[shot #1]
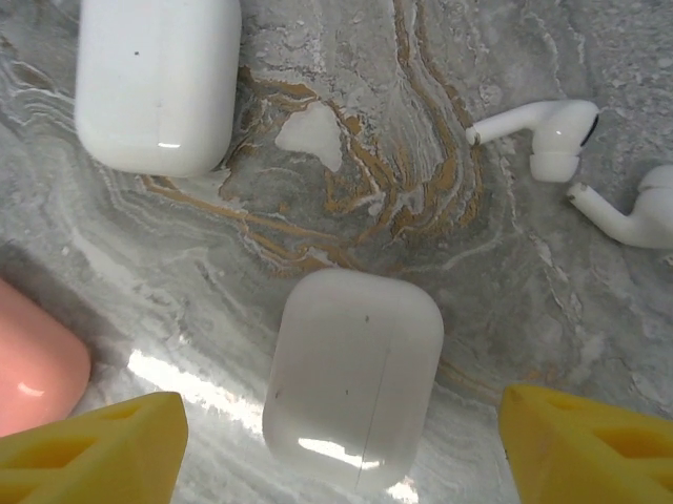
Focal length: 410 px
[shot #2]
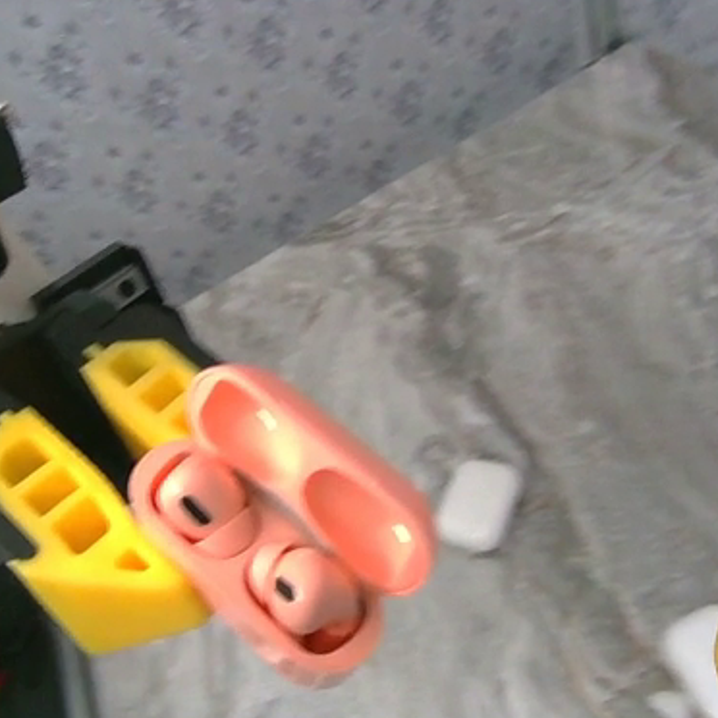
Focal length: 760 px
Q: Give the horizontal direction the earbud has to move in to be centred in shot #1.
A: left
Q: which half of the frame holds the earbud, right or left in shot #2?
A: left
